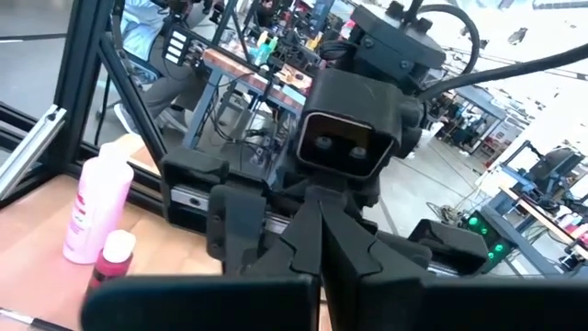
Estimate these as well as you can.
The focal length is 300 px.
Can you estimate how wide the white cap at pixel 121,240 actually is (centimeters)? The white cap at pixel 121,240 measures 2.6 centimeters across.
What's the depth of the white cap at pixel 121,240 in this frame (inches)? The z-distance from the camera to the white cap at pixel 121,240 is 12.2 inches.
